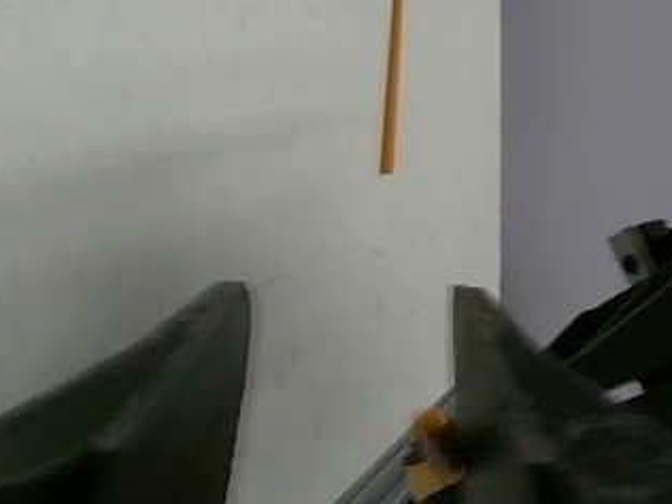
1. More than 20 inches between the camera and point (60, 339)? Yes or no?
No
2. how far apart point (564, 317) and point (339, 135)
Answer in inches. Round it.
Straight line: 17 inches.
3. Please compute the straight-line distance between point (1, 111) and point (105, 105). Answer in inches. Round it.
~2 inches
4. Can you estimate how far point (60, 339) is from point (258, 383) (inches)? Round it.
They're about 5 inches apart.
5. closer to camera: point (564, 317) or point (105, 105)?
Looks like point (105, 105).
